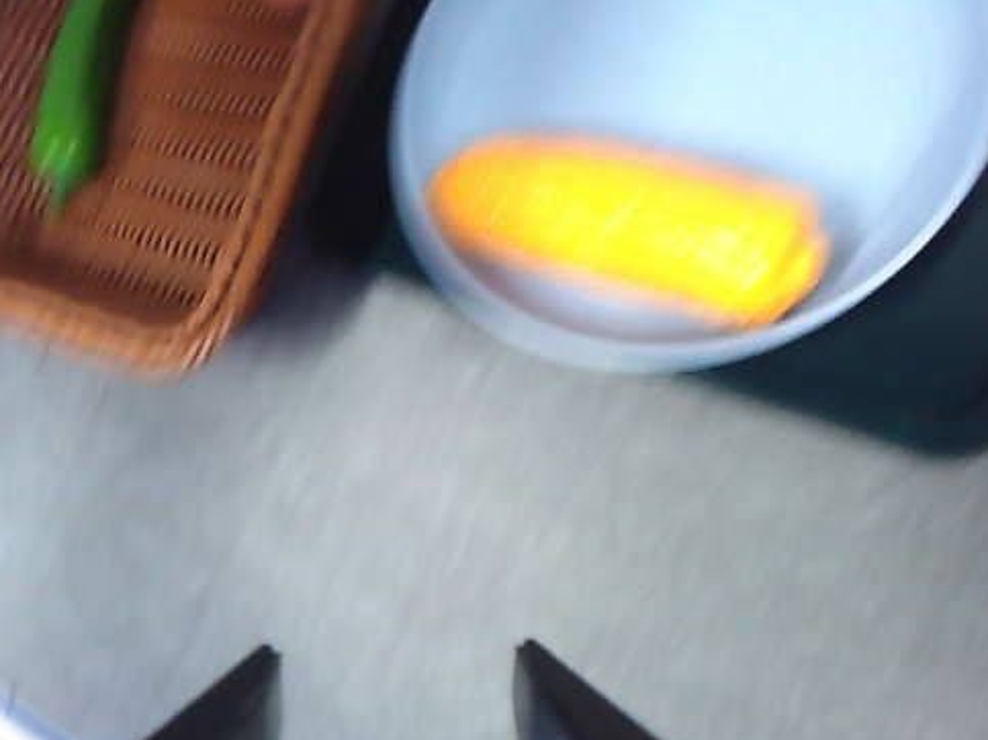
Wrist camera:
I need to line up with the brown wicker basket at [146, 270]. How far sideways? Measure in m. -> 0.112 metres left or so.
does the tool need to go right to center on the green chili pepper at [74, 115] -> no
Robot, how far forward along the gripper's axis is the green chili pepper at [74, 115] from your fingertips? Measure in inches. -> 13.3 inches from the fingertips.
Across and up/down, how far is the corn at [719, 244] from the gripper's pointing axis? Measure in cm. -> The gripper should go 10.0 centimetres right and 2.8 centimetres up.
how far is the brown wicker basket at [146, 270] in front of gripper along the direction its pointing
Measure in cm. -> About 31.6 centimetres.
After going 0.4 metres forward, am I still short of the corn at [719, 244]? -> no
